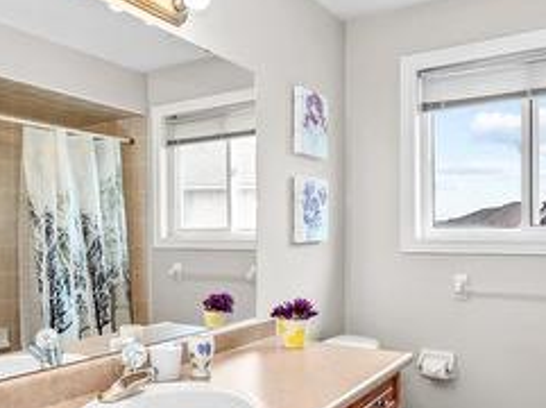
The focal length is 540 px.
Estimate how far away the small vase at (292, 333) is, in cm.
206.8
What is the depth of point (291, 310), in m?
2.080
